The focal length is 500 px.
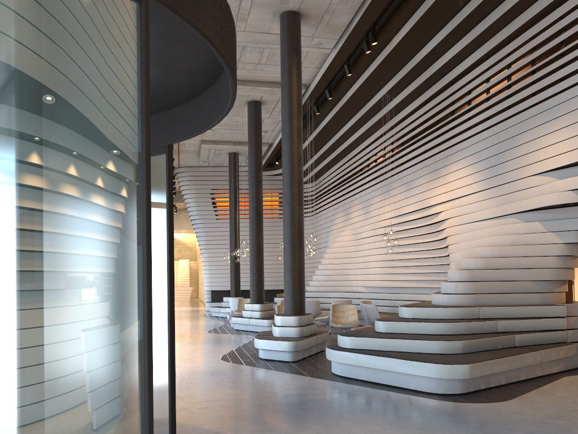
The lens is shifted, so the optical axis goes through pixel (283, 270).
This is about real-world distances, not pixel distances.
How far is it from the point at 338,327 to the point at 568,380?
4.76 m

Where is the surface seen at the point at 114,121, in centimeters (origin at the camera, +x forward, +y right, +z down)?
(178, -60, -53)

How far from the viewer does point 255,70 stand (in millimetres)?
11444

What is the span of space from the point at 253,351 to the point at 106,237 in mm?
7783

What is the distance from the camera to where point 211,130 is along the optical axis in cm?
1587

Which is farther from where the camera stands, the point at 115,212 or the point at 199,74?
the point at 199,74

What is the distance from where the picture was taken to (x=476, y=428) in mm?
4385

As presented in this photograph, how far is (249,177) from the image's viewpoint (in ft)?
42.7

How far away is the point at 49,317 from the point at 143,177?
61 cm

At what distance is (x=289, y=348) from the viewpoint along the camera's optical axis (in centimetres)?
793

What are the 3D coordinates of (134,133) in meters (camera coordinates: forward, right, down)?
(1.84, -0.55, -0.51)

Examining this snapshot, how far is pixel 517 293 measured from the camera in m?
7.73

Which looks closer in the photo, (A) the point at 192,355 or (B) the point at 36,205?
(B) the point at 36,205

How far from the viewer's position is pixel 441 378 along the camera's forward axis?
555 centimetres

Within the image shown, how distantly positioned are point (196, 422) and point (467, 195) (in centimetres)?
711

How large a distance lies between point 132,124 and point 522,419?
4.40 metres

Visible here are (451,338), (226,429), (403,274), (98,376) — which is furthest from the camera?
(403,274)

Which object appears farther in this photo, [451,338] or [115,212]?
[451,338]

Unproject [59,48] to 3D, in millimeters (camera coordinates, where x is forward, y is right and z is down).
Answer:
(1636, -735, -731)

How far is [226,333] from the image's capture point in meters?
12.6

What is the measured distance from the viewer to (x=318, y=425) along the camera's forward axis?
14.9 feet

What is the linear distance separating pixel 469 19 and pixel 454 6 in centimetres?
34

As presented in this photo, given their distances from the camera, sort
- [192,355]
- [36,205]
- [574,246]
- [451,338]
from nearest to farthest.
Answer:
1. [36,205]
2. [451,338]
3. [574,246]
4. [192,355]
